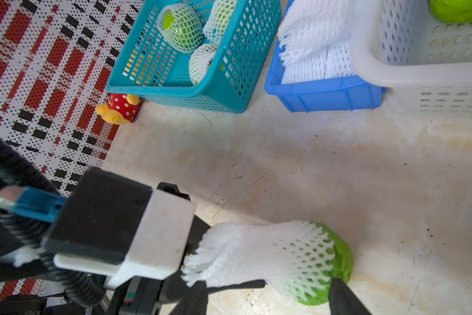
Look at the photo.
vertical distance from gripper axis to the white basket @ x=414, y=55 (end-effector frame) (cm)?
Up by 10.1 centimetres.
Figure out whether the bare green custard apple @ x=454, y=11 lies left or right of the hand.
Right.
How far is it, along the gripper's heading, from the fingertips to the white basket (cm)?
18.9 centimetres.
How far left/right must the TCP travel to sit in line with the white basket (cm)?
Right by 15.9 centimetres.
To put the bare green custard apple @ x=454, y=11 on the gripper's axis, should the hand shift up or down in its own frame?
Up.
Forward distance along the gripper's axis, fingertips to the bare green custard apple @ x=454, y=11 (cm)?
16.7 centimetres.
